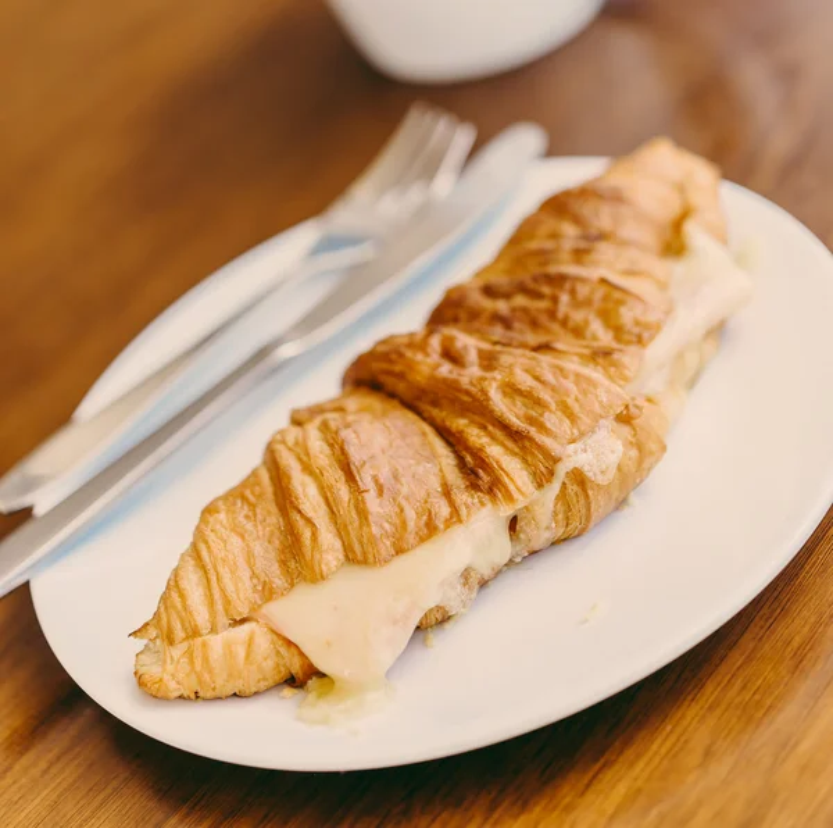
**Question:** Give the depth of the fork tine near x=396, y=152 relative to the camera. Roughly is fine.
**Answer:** 52 cm from the camera.

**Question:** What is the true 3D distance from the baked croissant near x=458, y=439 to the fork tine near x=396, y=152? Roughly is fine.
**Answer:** That's roughly 18 cm.

